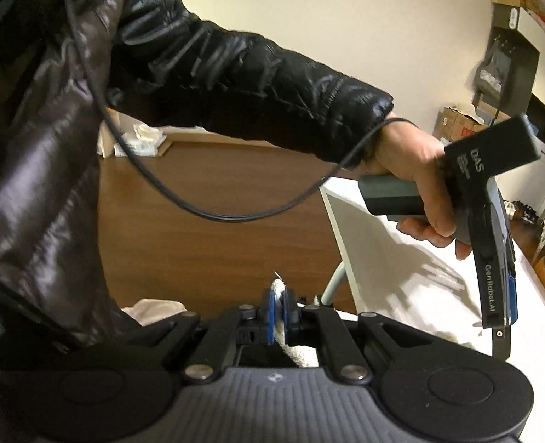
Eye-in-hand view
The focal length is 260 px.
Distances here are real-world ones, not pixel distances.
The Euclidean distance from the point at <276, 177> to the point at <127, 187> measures ninety-seven centimetres.
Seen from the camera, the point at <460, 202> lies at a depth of seventeen centimetres.
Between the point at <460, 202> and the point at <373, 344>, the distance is sixteen centimetres.
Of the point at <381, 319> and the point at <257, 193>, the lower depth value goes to the point at <381, 319>.
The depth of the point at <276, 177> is one hundred seventy-three centimetres.
